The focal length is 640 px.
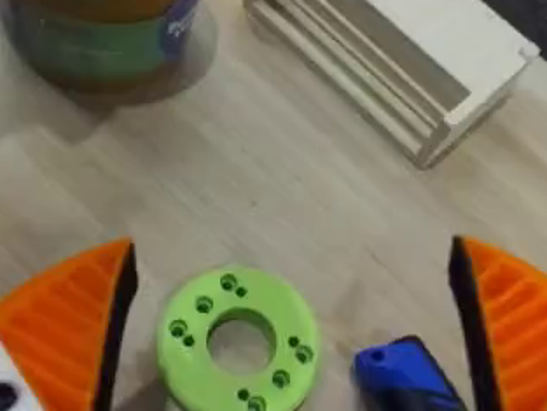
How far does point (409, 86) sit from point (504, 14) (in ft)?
5.38

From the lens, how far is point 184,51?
45.2cm

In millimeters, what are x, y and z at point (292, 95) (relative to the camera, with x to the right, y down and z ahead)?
(14, -77, 453)

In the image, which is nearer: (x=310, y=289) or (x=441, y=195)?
(x=310, y=289)

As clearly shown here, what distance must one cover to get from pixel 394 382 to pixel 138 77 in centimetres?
24.3

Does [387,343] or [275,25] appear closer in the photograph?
[387,343]

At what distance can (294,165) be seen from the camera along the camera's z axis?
425 mm

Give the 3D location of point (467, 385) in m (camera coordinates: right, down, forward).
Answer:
(0.115, 0.107, 0.373)

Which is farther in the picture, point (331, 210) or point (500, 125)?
point (500, 125)

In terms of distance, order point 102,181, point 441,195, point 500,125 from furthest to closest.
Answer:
point 500,125
point 441,195
point 102,181

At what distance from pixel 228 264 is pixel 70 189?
10.4 cm

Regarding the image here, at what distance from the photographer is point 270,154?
42.5 cm

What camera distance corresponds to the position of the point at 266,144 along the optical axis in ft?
1.41

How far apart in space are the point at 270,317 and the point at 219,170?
0.360ft

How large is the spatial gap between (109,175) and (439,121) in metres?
0.21

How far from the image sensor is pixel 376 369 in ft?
1.10

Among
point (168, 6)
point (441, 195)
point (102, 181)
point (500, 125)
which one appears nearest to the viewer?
point (168, 6)

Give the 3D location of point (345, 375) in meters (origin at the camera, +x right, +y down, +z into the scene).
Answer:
(0.041, 0.097, 0.362)

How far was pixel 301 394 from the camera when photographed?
33.1cm

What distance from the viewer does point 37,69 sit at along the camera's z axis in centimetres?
40.6

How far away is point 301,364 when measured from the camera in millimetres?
338

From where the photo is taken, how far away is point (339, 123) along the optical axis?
45.0 cm

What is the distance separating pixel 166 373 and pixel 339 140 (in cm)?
20.2
